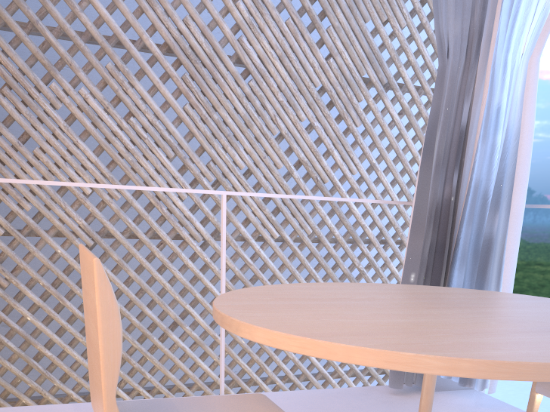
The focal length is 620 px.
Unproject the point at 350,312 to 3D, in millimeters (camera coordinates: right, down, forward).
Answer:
(96, 125, 799)

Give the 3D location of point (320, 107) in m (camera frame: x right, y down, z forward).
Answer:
(0.23, -0.45, 3.55)

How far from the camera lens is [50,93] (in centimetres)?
297

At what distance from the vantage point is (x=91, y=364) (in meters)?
0.72

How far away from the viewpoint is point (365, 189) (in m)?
4.94

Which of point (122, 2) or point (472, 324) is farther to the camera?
point (122, 2)

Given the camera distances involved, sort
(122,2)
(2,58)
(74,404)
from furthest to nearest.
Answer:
1. (122,2)
2. (2,58)
3. (74,404)

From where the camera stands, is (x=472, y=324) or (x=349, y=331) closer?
(x=349, y=331)

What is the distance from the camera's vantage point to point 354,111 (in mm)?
3635

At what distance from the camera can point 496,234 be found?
152 cm

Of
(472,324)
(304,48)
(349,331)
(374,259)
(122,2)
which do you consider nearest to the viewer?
(349,331)

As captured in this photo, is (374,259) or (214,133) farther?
(374,259)

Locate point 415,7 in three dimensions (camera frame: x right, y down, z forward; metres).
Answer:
(0.71, -0.91, 3.78)

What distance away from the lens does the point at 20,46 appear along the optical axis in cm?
418

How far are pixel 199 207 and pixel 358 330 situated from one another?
2637 mm

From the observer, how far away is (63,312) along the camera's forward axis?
4.21 m

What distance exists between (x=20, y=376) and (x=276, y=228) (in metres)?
1.48

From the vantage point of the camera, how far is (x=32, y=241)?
416 cm

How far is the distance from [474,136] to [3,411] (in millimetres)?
1292

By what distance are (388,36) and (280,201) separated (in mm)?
968

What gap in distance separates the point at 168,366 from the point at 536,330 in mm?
3980

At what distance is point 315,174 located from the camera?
3.54 meters

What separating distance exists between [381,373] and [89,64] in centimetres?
227
